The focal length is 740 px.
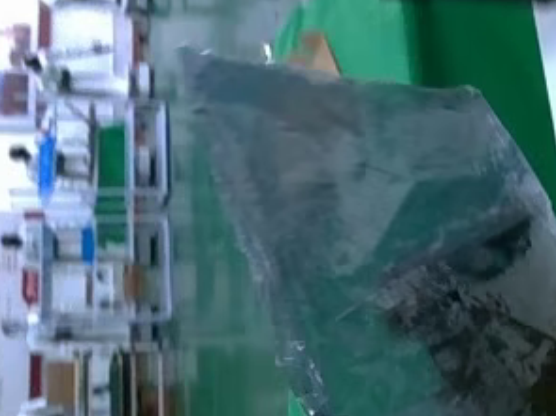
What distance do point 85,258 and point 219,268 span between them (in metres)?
2.095

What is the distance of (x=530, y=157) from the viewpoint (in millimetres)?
931

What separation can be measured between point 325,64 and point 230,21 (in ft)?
12.107

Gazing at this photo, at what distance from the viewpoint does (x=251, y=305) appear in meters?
4.298

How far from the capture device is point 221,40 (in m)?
4.947

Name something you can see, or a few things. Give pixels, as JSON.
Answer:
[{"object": "packaging", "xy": [457, 290]}]

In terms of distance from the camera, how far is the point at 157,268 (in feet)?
22.574

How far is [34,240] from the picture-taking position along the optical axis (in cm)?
663.6

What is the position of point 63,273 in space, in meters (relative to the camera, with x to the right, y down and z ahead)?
(-1.963, 0.598, 6.872)

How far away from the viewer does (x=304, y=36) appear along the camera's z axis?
1249mm

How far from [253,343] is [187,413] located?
1.857 m

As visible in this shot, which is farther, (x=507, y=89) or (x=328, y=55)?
(x=328, y=55)

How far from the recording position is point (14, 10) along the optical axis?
7661 millimetres

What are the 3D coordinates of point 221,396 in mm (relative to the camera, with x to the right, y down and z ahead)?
(-362, 1213, 4858)

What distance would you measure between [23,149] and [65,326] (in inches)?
65.19

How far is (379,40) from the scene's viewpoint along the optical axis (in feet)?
3.324
